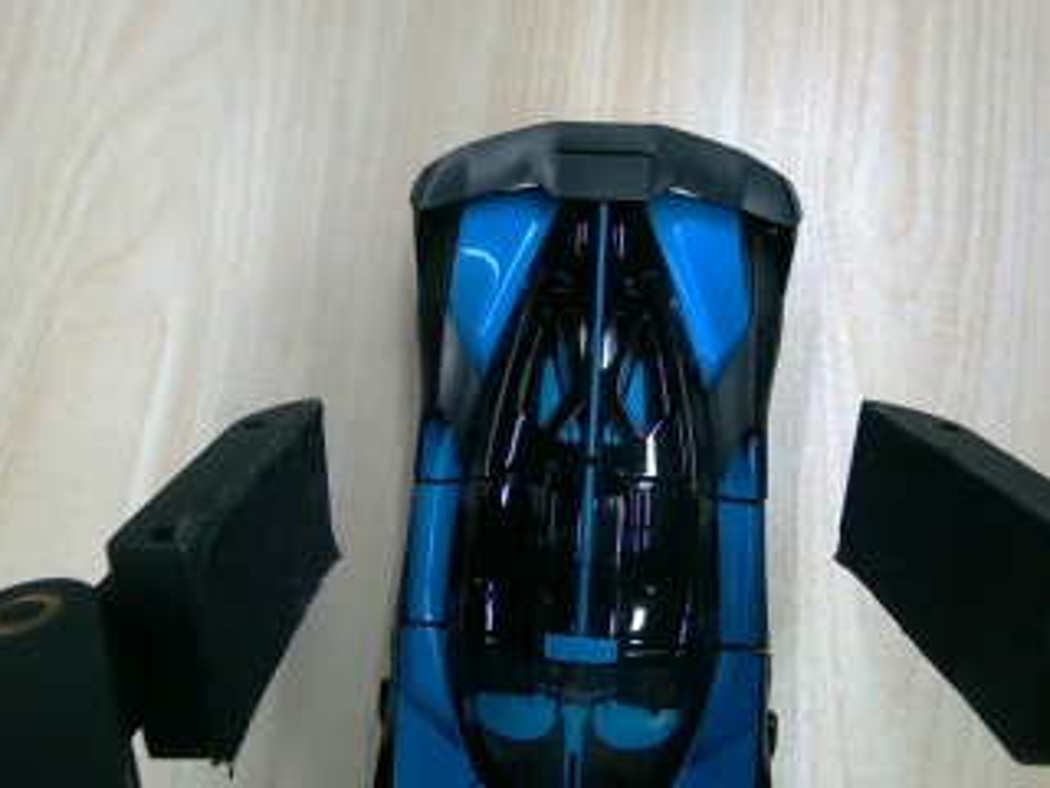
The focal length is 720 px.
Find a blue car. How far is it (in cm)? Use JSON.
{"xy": [605, 231], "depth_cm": 12.5}
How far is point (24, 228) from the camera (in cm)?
16.6
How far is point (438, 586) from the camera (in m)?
0.125
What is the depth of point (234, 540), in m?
0.071
